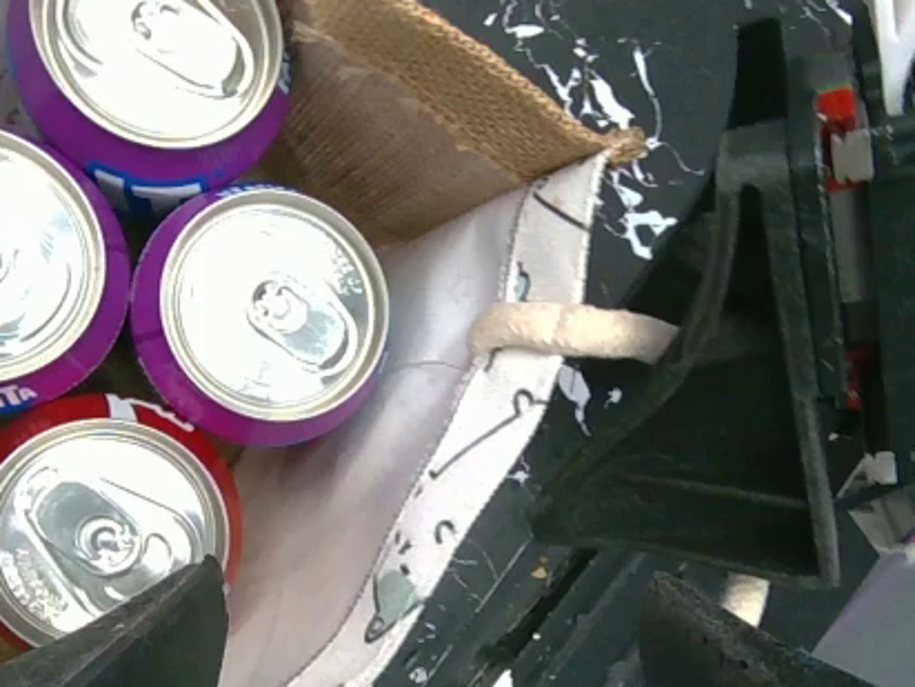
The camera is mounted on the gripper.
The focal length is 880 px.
Could you tell me whether the purple beverage can @ (x=258, y=287) would fit into a gap 140 mm wide?

yes

